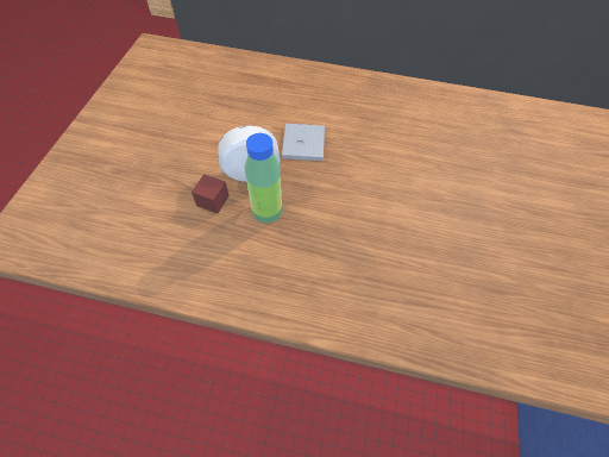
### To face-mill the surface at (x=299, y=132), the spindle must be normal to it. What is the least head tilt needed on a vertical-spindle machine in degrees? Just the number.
0

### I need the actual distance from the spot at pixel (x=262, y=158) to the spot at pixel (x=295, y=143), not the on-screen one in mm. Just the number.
185

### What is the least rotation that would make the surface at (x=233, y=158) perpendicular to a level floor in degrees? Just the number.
0

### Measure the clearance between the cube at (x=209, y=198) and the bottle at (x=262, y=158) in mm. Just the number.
41

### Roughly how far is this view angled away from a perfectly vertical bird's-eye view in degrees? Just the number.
31

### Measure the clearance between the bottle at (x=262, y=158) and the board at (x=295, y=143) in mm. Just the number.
79

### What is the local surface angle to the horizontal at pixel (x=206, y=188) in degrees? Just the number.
0

